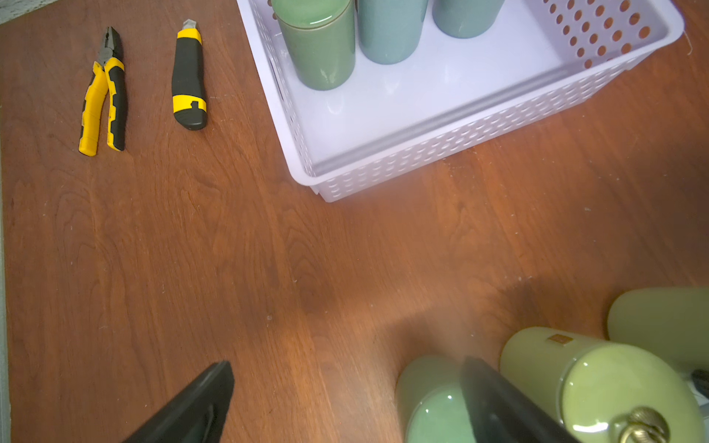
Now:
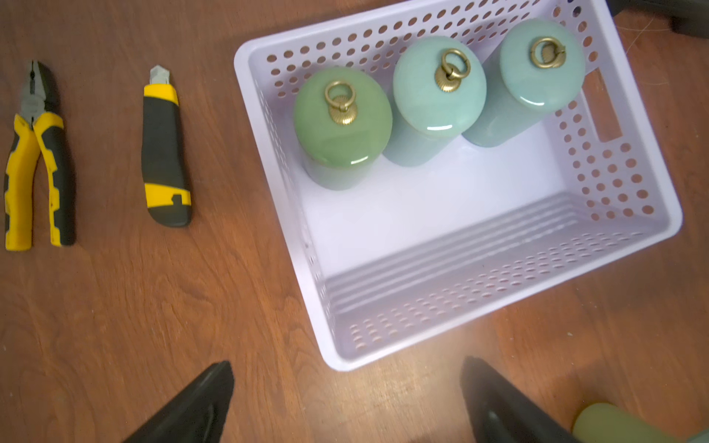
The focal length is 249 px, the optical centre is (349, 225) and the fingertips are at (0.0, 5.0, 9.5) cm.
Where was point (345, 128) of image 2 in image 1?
out of view
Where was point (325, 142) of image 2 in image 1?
[295, 4]
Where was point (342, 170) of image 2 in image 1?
[314, 40]
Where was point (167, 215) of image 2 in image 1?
[186, 117]
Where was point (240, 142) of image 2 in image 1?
[246, 65]
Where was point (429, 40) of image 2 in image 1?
out of view
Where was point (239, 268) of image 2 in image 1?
[242, 161]
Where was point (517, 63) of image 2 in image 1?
out of view
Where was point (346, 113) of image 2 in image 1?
out of view
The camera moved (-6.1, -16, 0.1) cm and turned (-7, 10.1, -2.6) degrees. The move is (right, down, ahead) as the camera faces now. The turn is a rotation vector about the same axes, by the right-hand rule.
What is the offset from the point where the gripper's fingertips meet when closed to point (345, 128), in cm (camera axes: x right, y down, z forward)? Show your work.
In image 1: out of view, so can't triangulate
Estimated depth ≈ 19.1 cm
Right of the camera ≈ -0.4 cm
Down from the camera ≈ -7.0 cm
From the fingertips = (right, down, depth) - fingertips = (-0.4, -7.0, 19.1) - (0.0, 5.0, 9.5) = (-0.4, -12.0, 9.6) cm
Between the fingers? no
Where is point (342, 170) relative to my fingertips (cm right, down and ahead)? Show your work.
In image 1: (314, 40)
Lens distortion: small
Corrected for the turn = (314, 40) rotated by (7, -10.1, 2.6) degrees = (272, -24)
Disparity in y = -24 - 170 = -194 px
Pixels from centre = -24 - 225 = -249 px
Depth = (focal length · move down - pixels from centre · move ahead) / disparity = (249 · (-16) - (-249) · 0.1) / (-194) = (-3984 - (-24.9)) / (-194) = -3959.1 / (-194) = 20.4 cm
Right of the camera ≈ -0.6 cm
Down from the camera ≈ -4.2 cm
From the fingertips = (right, down, depth) - fingertips = (-0.6, -4.2, 20.4) - (0.0, 5.0, 9.5) = (-0.6, -9.2, 10.9) cm
Between the fingers? no
